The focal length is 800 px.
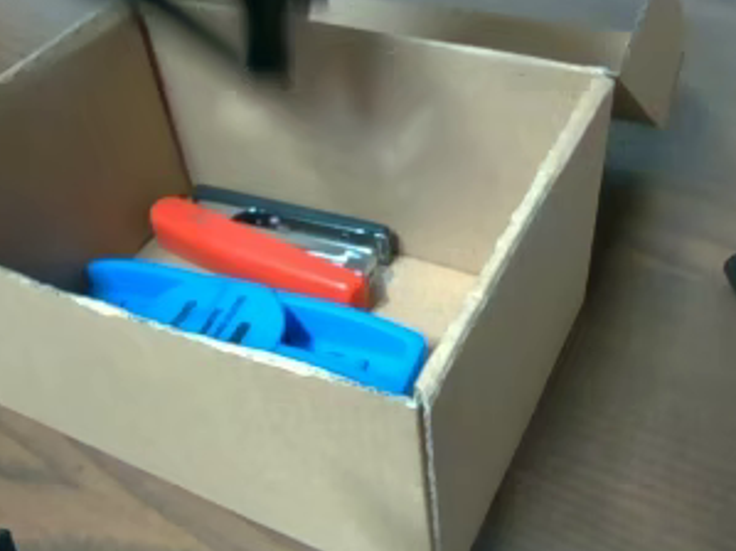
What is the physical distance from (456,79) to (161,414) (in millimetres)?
139

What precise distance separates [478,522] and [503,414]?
0.037 meters

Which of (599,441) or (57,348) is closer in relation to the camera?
(57,348)

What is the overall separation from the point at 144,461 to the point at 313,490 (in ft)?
0.260

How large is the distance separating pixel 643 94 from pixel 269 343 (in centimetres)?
15.4

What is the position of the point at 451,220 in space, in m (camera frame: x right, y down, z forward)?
(0.032, -0.021, 0.303)

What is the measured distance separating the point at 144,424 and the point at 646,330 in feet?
0.588

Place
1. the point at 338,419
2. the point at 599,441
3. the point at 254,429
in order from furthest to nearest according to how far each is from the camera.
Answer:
the point at 599,441 > the point at 254,429 > the point at 338,419

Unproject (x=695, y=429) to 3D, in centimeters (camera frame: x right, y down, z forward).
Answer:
(10.8, 5.1, 25.9)

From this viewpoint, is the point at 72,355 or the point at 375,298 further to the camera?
the point at 375,298

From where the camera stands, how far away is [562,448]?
0.259 m

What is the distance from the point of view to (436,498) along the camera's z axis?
0.181 meters

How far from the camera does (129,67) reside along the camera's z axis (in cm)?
31.4

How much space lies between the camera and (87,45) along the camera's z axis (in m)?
0.294

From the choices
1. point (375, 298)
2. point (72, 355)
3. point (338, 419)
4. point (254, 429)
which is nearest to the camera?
point (338, 419)

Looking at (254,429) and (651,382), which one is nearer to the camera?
(254,429)

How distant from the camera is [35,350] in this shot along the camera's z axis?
0.232 metres

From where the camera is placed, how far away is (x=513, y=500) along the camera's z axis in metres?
0.247

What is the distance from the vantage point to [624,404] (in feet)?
0.882

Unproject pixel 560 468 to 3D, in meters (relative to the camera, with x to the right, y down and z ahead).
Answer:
(0.062, 0.062, 0.253)

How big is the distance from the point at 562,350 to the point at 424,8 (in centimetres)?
20.3

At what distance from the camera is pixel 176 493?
262 millimetres

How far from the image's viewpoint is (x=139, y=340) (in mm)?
190
